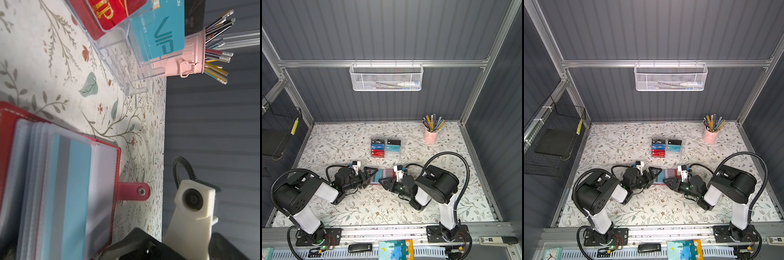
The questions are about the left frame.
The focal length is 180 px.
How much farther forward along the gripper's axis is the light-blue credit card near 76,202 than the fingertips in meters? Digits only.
0.027
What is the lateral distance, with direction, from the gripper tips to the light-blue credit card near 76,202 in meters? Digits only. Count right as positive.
-0.027
